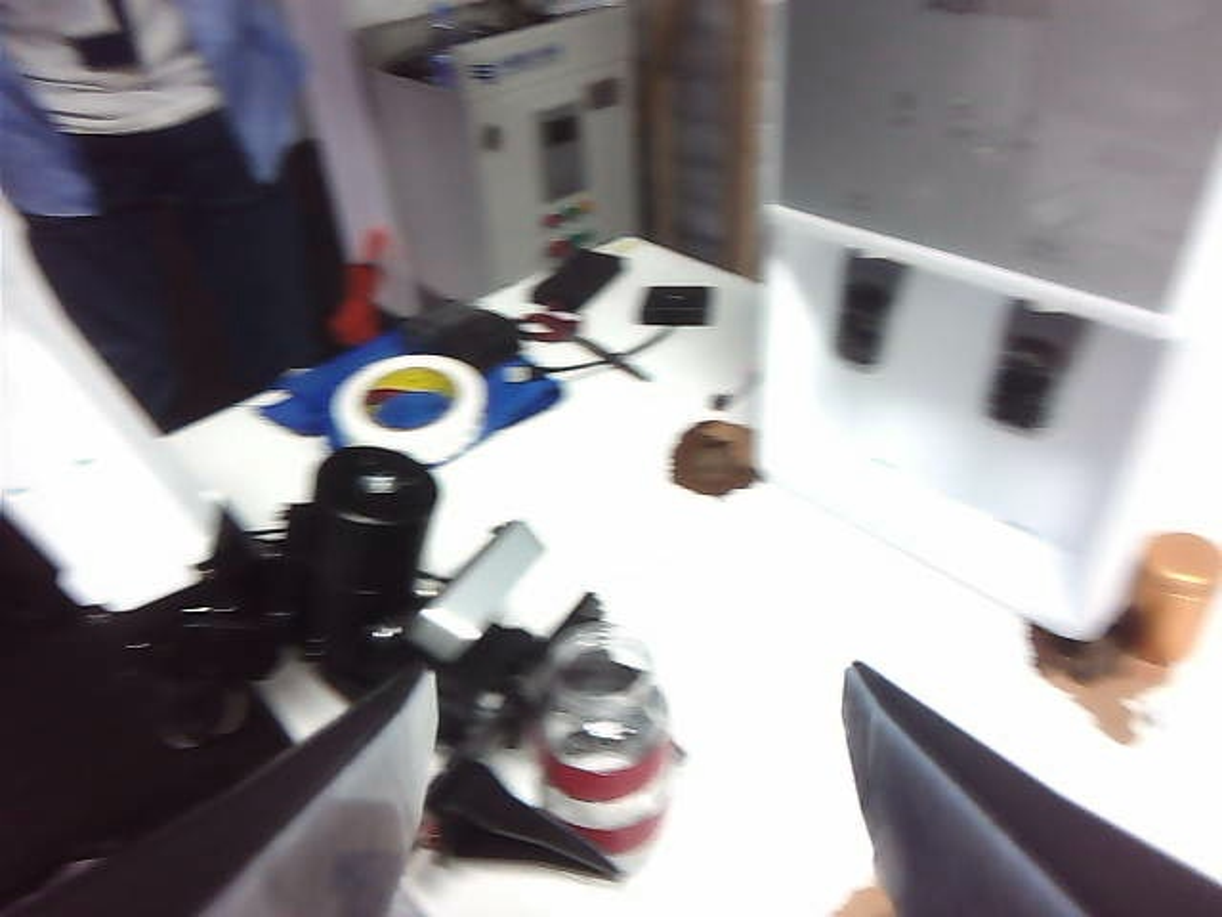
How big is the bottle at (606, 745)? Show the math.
True span ≈ 10.4 cm
Endpoints: (606, 623), (606, 853)
Apparent span = 853 - 623 = 230 px
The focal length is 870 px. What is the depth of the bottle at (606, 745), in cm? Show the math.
Depth = focal length × true span / apparent span = 870 × 10.4 / 230 = 39.3 cm
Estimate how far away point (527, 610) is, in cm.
57.5
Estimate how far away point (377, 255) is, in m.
2.371
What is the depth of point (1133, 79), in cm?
34.6
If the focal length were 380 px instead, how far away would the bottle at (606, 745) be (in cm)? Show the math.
Depth = focal length × true span / apparent span = 380 × 10.4 / 230 = 17.2 cm
